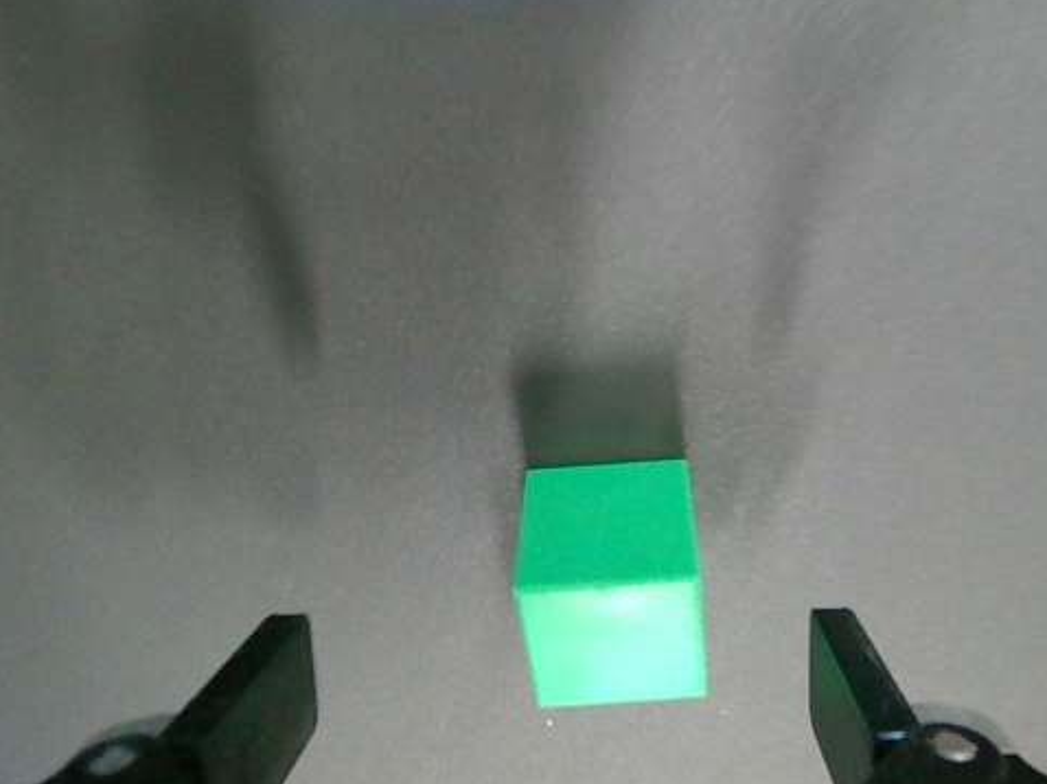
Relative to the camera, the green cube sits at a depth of 15.6cm.
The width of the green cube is 3.4cm.
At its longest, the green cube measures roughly 4.8cm.
